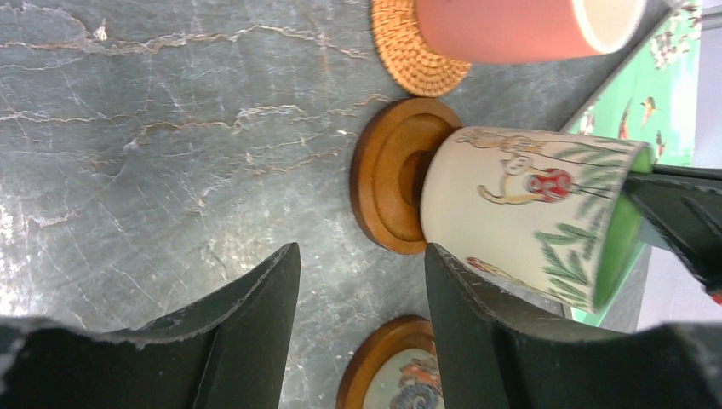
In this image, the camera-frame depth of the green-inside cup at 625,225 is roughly 24 cm.
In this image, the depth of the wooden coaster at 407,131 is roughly 25 cm.
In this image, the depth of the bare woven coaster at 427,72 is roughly 25 cm.
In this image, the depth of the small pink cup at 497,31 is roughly 19 cm.
